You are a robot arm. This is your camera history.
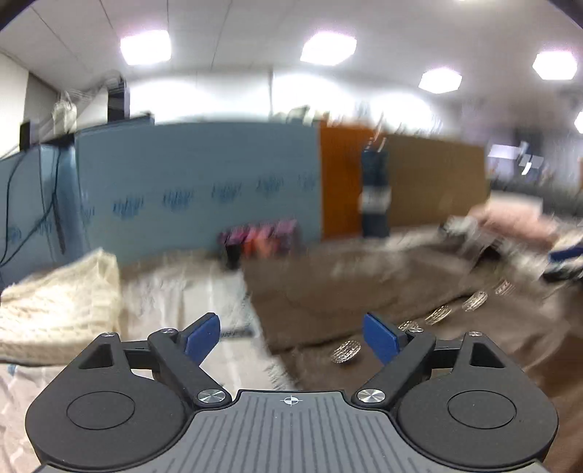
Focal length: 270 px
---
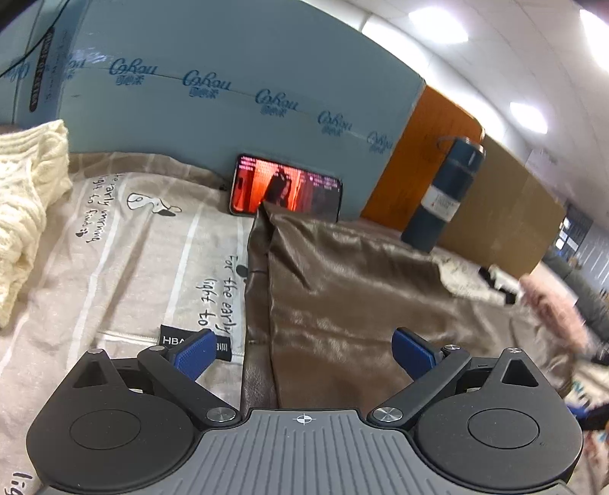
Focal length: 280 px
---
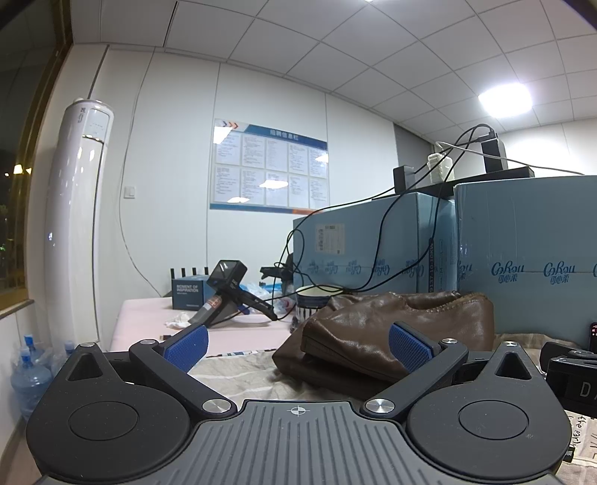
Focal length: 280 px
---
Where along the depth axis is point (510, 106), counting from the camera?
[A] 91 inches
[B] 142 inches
A
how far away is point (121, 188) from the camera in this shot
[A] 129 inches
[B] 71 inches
B
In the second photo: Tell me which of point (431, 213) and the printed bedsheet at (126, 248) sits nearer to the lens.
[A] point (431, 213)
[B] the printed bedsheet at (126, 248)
B
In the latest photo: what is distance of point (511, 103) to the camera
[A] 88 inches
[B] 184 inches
A
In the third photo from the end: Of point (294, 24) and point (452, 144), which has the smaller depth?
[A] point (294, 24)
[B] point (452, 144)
B
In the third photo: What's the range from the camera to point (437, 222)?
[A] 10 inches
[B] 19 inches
B
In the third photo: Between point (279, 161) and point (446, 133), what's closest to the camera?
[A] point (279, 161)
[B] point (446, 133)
A
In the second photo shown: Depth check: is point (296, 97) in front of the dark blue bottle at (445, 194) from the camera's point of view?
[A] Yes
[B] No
A
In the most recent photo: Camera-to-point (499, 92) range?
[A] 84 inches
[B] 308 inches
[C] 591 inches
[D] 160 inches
A
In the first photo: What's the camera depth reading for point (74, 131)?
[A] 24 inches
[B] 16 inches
B
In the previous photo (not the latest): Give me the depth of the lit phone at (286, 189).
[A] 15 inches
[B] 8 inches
A
